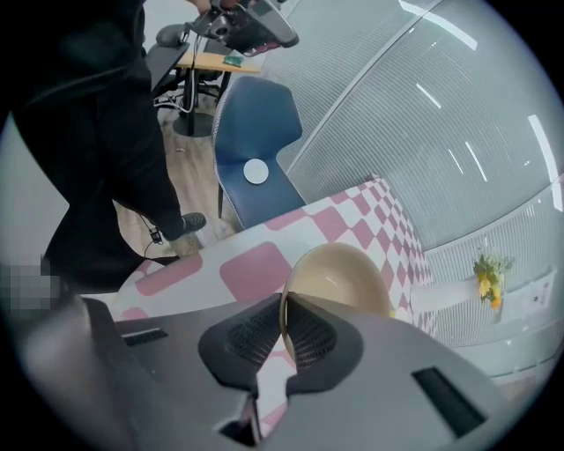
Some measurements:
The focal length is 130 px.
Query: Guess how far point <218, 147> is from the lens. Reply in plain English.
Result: 18.2 inches from the camera.
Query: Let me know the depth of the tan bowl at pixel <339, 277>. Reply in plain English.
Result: 5.6 inches from the camera.
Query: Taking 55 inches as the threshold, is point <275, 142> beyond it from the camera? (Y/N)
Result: N
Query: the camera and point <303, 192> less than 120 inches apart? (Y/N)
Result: Y
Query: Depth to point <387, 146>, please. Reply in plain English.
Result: Point <387, 146> sits about 23.8 inches away.
